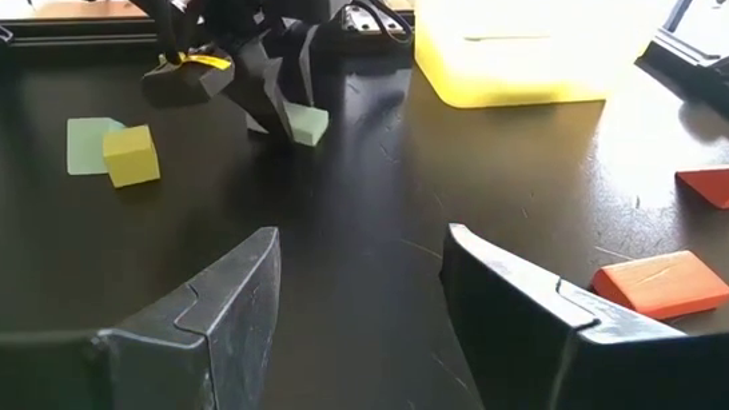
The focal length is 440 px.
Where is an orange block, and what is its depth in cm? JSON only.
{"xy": [664, 285], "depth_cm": 23.3}
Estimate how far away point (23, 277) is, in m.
0.24
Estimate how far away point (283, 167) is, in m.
0.32
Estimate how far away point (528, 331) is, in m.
0.07
